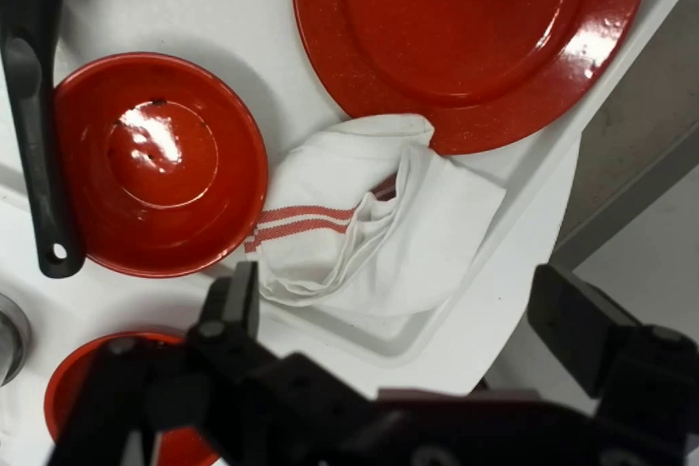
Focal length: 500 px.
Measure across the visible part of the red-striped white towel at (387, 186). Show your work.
True size ≈ 17.7 cm
Opposite edges: (329, 311), (421, 116)
Apparent size = √((421 − 329)² + (311 − 116)²) = 216 px
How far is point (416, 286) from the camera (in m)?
0.43
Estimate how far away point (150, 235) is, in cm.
40.8
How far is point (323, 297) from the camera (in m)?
0.40
